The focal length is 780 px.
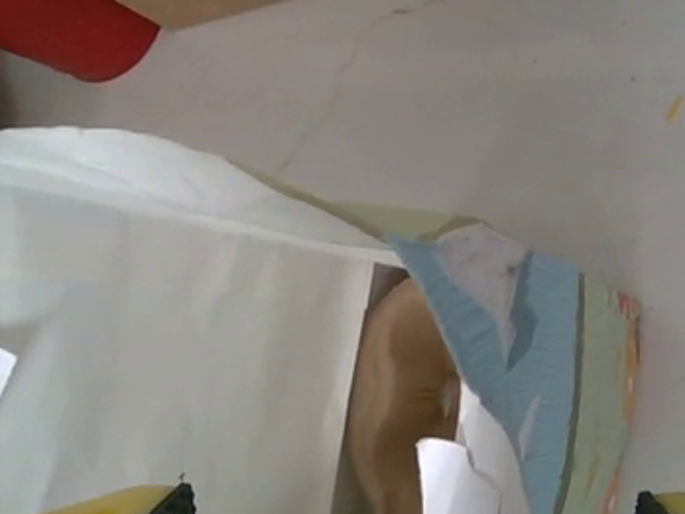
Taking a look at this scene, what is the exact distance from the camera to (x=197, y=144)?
0.441 meters

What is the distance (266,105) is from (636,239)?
207 mm

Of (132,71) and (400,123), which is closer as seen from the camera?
(400,123)

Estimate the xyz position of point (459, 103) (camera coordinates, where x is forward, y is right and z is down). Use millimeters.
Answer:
(373, 57, -75)

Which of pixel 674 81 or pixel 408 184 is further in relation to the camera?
pixel 408 184

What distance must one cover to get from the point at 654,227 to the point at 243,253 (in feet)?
0.591

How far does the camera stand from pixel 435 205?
372 mm

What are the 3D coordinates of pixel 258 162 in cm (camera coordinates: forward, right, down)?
(42.1, -4.4, -5.1)

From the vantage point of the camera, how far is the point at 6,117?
509 mm

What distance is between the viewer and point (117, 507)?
3.40 inches

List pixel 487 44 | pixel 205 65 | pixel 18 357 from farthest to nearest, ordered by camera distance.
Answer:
pixel 205 65 > pixel 487 44 > pixel 18 357

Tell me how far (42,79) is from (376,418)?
320 mm

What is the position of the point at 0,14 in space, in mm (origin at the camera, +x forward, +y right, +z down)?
(389, -166, -119)

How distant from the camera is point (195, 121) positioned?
1.453 feet

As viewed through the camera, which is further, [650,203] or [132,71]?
[132,71]

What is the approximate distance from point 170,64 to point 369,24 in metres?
0.126

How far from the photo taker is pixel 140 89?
1.519ft

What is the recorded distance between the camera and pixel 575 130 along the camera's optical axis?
1.134 feet

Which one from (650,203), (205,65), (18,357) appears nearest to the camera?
(18,357)

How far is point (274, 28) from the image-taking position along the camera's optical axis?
1.396 feet

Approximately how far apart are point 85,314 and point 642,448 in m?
0.233

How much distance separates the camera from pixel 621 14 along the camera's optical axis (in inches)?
13.44

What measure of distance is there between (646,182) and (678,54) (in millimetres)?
59
